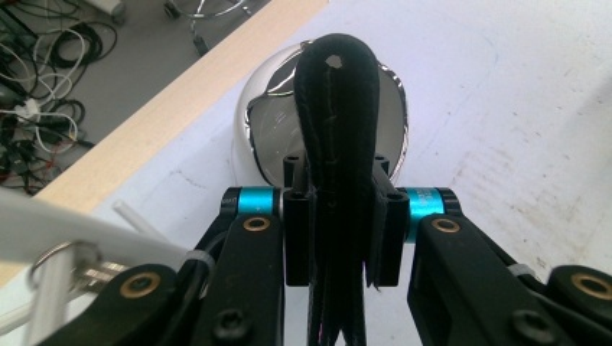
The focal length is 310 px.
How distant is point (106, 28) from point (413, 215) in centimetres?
162.0

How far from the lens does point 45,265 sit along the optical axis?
3.79 inches

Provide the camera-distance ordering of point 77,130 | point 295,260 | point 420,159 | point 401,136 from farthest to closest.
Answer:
point 77,130, point 420,159, point 401,136, point 295,260

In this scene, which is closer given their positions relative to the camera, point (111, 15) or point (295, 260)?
point (295, 260)

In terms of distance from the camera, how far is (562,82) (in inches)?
13.51

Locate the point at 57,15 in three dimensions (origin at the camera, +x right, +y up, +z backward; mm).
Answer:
(-1071, 680, -1342)

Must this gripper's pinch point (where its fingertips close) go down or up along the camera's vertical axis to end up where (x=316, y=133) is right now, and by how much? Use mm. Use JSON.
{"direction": "up", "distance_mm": 17}

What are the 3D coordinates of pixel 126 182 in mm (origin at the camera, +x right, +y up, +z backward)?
(-182, -11, -317)

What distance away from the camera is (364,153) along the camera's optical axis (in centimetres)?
8.5

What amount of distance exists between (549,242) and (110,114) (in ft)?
4.293

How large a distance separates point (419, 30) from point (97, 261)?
40.6 cm

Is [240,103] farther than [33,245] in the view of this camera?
Yes

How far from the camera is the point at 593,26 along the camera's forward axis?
367mm

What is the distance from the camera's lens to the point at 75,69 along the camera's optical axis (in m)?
1.226

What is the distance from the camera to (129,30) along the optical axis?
129.6 centimetres

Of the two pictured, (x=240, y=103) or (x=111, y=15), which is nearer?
(x=240, y=103)

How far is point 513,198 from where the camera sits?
296 mm

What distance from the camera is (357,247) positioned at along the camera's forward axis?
90 mm

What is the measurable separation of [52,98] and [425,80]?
138.0cm

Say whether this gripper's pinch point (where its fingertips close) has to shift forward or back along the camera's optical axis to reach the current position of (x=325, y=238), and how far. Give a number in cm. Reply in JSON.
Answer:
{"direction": "back", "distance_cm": 2.4}

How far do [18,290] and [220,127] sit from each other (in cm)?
23.7

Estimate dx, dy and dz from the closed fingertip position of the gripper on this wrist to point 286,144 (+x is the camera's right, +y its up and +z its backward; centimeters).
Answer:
(-2.3, 2.5, -9.6)

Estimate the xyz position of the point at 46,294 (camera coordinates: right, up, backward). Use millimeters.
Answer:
(-75, -36, -90)

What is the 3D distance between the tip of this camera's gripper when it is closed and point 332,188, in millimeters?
26

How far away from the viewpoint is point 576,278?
0.060m

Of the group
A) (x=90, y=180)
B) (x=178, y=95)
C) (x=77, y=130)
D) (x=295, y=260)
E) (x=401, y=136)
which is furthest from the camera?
(x=77, y=130)

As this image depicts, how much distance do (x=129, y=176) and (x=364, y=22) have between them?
1.076ft
